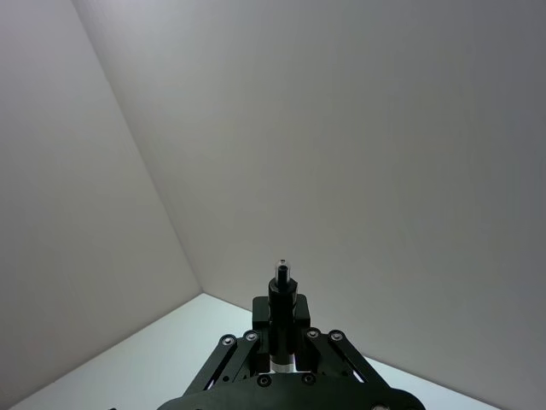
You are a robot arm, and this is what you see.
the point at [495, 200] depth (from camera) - 25.4 centimetres
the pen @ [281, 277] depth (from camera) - 14.9 centimetres
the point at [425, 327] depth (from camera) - 36.7 centimetres
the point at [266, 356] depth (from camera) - 14.6 centimetres
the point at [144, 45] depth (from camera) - 60.2 centimetres
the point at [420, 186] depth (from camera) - 30.0 centimetres
